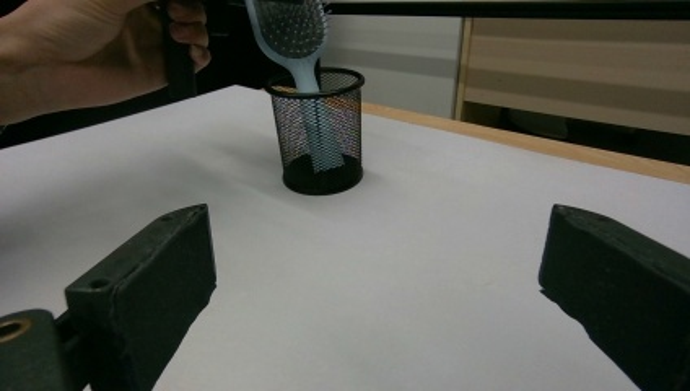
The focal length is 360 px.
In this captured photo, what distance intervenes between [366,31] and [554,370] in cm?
165.7

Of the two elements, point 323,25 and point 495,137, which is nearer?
point 323,25

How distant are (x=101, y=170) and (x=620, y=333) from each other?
1.571ft

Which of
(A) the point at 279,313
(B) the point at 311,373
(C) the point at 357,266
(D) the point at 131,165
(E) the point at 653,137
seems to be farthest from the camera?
(E) the point at 653,137

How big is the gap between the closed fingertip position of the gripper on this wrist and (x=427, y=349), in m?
0.118

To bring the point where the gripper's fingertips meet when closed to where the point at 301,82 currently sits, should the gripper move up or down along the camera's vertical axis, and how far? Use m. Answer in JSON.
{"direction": "up", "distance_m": 0.113}

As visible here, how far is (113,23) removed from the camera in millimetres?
273

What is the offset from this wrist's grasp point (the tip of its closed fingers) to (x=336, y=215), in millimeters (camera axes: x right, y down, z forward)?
(-16, 11, 194)

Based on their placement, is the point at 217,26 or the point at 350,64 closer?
the point at 217,26

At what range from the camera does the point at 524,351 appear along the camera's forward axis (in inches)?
7.45

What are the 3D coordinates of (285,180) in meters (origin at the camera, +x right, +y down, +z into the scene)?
(-0.058, -0.015, 0.352)

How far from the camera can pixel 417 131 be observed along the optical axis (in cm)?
45.9

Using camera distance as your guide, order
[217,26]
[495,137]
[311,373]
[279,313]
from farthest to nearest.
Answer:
[495,137] > [217,26] > [279,313] > [311,373]

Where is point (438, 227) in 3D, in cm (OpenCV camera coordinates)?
(7.6, 2.6, 28.4)

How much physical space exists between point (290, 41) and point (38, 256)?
0.273 m

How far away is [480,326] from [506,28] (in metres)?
1.350

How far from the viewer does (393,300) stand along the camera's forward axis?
0.732 feet

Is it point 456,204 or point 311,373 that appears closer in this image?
point 311,373

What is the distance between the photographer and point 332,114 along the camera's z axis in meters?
0.297

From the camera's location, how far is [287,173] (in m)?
0.344

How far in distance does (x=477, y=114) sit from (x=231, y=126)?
142.7 centimetres

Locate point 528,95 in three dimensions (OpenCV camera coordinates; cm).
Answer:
(69.2, -37.6, 132.7)

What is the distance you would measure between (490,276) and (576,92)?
4.199 ft

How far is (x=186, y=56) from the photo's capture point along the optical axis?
31.7 cm

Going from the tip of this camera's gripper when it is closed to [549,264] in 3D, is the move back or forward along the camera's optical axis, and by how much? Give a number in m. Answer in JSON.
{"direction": "back", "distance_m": 0.024}

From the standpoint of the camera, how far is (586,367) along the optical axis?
179 millimetres

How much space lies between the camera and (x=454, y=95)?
1.488 metres
